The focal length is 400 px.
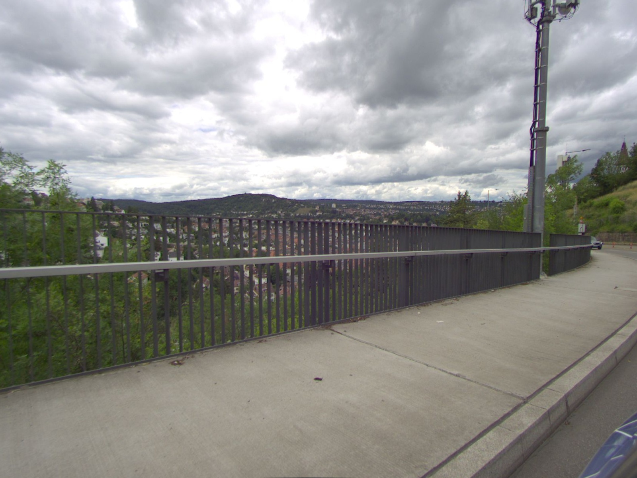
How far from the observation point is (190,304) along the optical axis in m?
37.2

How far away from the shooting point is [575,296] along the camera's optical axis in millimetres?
8348

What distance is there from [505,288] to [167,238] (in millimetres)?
7641

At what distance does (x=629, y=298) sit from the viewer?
334 inches

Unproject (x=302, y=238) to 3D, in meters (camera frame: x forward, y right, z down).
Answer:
(4.75, -0.19, -0.01)

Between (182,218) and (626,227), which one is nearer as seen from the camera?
(182,218)

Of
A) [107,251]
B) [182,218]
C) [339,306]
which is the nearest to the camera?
[182,218]

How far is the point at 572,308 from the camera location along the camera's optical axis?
701 centimetres

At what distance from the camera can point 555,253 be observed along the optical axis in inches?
490

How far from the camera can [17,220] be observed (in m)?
6.56

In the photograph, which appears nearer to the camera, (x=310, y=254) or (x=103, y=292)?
(x=310, y=254)

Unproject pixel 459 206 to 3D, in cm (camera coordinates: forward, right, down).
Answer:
(6974, 2462, -544)

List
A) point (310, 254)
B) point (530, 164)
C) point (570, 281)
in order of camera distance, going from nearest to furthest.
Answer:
point (310, 254) → point (570, 281) → point (530, 164)

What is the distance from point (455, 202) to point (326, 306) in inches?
2592

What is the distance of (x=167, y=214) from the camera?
3.70 metres

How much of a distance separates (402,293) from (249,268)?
3.05 m

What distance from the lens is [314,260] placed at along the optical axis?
15.7 ft

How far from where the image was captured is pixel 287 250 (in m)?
4.60

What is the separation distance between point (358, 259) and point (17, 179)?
5163 millimetres

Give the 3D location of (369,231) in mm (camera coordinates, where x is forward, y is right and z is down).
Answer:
(5719, 728, -103)

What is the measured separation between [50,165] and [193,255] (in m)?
4.48

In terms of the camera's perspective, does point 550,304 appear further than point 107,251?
No

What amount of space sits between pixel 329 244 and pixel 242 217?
4.43 feet
